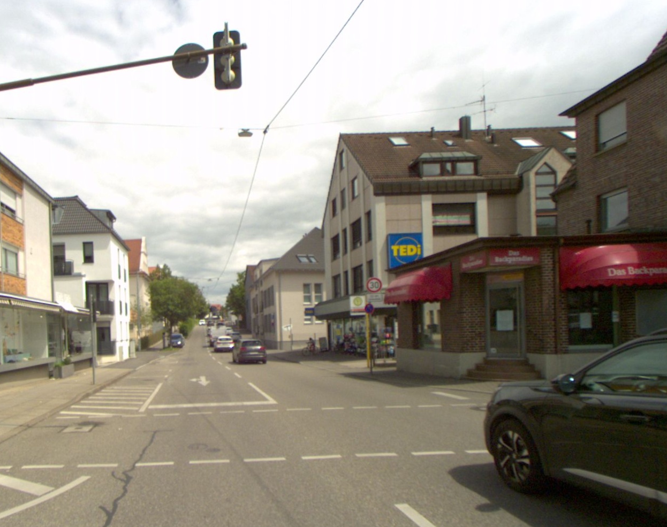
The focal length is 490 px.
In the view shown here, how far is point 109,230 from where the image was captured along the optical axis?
33.9 meters

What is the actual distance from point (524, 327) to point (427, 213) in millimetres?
16383

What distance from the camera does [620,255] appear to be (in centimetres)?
1518

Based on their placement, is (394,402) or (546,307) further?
(546,307)

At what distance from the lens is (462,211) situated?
3254 centimetres

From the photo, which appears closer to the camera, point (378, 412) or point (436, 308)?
point (378, 412)

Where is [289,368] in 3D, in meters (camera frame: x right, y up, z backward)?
(-2.43, -5.65, -26.22)

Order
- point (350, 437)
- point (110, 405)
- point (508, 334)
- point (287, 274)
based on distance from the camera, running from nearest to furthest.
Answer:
point (350, 437) < point (110, 405) < point (508, 334) < point (287, 274)

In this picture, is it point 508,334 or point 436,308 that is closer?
point 508,334

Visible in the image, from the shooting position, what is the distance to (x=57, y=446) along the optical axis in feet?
22.3

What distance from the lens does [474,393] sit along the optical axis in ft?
45.4

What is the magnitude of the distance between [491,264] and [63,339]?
57.7ft

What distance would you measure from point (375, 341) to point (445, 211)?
10382 millimetres

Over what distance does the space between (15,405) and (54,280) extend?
17408 mm

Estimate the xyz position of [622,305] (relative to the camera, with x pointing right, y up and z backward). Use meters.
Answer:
(7.62, -1.33, -16.07)

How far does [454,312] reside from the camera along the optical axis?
16.8 meters

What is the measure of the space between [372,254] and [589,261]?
17168 millimetres

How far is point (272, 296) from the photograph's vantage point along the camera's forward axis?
52.7m

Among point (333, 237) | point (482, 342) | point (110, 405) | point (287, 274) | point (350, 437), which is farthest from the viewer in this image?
point (287, 274)

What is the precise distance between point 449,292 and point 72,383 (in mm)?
13716

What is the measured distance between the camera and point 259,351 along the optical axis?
2869 cm

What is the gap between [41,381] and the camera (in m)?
16.9

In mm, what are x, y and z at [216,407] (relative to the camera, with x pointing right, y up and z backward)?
(-2776, -3439, -11142)
